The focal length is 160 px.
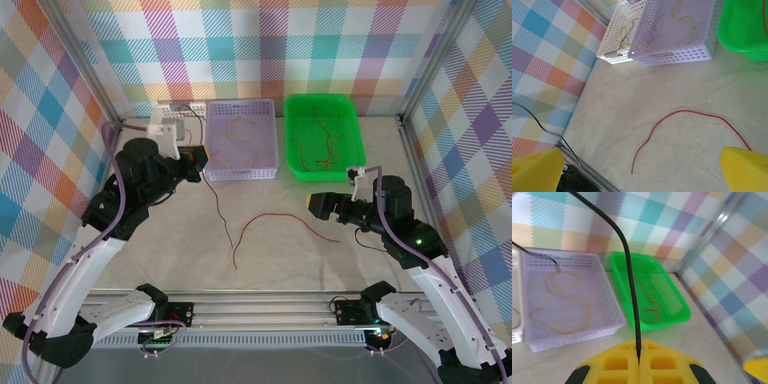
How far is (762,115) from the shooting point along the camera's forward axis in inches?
11.43

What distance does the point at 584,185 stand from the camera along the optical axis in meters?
0.512

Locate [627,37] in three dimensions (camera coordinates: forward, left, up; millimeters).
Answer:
(713, 51, 267)

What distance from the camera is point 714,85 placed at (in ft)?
1.221

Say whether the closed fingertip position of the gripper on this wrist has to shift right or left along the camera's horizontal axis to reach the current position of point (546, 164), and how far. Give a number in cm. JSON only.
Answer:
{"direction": "left", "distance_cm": 4.8}

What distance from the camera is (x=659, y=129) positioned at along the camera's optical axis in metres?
0.422

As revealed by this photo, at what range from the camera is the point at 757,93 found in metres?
0.309

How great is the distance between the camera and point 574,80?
0.819 meters

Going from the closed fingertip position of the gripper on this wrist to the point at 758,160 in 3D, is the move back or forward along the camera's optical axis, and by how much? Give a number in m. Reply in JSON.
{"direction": "back", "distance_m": 0.021}

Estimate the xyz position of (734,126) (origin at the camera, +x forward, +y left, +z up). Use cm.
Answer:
(31.3, -19.3, -5.9)

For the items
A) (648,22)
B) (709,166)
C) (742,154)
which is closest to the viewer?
(742,154)

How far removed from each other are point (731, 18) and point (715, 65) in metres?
0.110

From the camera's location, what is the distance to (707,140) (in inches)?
13.15

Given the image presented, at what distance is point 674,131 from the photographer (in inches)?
15.42

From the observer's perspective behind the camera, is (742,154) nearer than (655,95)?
Yes

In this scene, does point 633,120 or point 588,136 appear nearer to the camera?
point 633,120

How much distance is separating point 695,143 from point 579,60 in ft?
2.344

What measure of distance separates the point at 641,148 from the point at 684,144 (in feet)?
0.412

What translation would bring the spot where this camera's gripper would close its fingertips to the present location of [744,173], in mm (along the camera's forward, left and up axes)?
(-20, -48, -1)

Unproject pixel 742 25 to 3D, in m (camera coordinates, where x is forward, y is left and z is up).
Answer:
(0.342, -0.229, 0.156)

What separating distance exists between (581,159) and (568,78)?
416 millimetres

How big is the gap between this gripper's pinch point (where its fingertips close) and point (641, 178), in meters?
0.352

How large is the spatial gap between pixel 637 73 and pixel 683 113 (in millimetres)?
247

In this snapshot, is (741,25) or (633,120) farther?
(633,120)

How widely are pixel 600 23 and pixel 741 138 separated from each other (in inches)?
35.10

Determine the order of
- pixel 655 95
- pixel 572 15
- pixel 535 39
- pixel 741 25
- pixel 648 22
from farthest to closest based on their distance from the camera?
pixel 572 15
pixel 535 39
pixel 648 22
pixel 655 95
pixel 741 25

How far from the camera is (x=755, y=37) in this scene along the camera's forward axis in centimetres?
34.8
